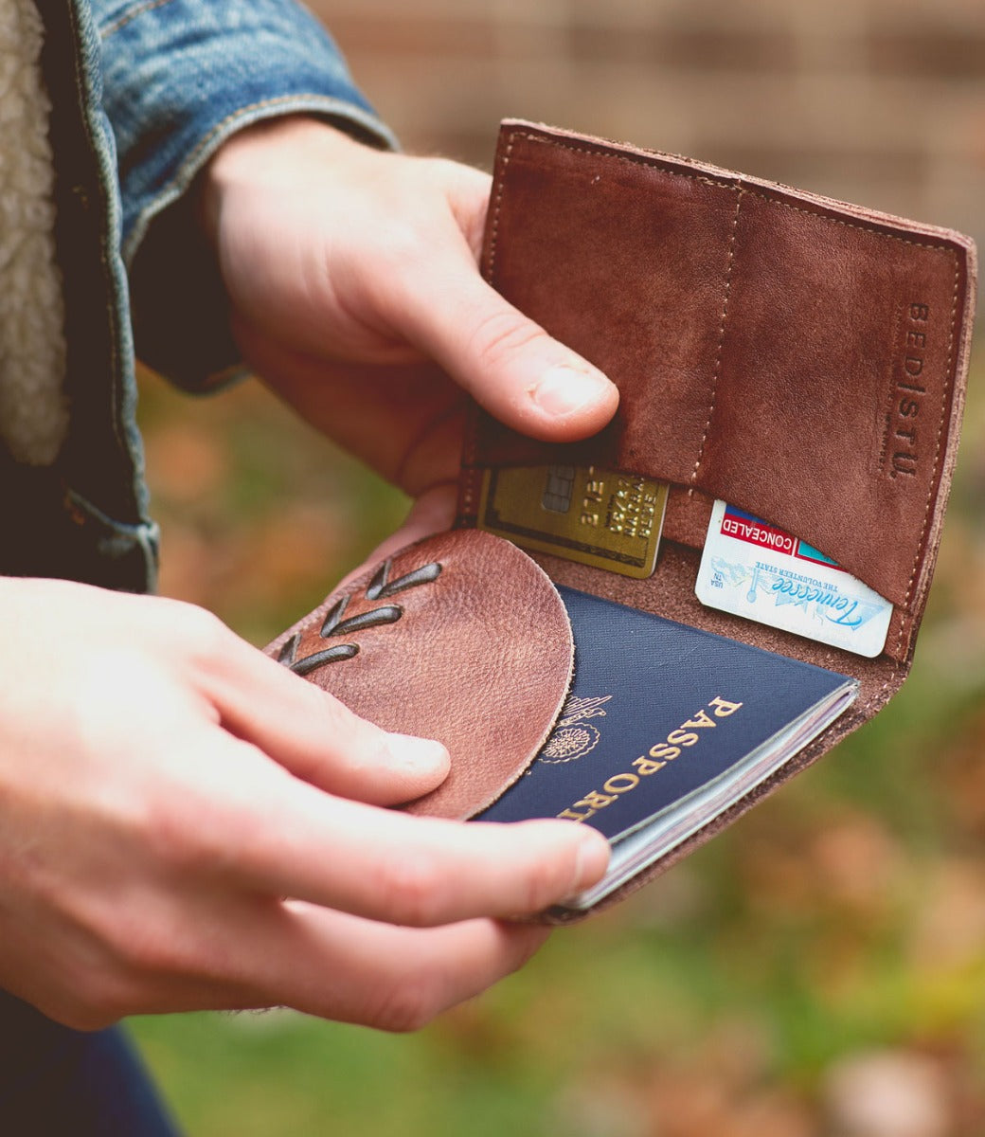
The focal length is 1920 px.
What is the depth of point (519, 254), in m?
0.541
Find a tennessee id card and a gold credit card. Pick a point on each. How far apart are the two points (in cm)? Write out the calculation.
Tennessee id card: at (787, 584), depth: about 50.5 cm
Gold credit card: at (577, 514), depth: about 53.9 cm
Difference across the image: about 5.7 cm
Depth difference = 53.9 - 50.5 = 3.4 cm
Total distance = sqrt(difference across the image^2 + depth difference^2) = sqrt(5.7^2 + 3.4^2) = 6.6 cm
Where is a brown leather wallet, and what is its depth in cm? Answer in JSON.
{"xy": [706, 410], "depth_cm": 51.4}
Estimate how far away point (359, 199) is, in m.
0.574
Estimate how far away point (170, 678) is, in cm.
41.0
